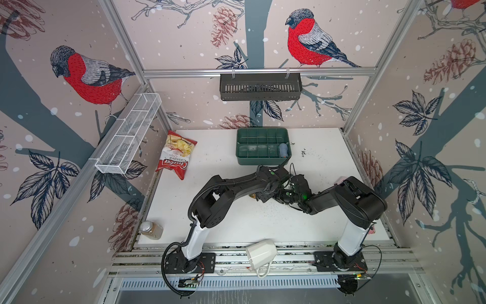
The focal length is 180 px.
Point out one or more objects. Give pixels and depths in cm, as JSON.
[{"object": "glass jar with lid", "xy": [153, 231], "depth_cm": 76.2}, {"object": "black hanging basket", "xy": [233, 88], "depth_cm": 94.7}, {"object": "red chips bag", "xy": [177, 149], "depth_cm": 105.2}, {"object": "grey rolled item in tray", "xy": [283, 148], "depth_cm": 104.0}, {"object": "white wire mesh basket", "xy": [115, 157], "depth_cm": 70.6}]
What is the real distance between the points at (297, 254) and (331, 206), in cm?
31.2
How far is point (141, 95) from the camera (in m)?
0.90
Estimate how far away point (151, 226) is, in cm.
74.1
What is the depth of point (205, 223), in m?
0.51
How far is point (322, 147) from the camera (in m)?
1.13
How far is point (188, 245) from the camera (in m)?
0.60
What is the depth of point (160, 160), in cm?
96.4
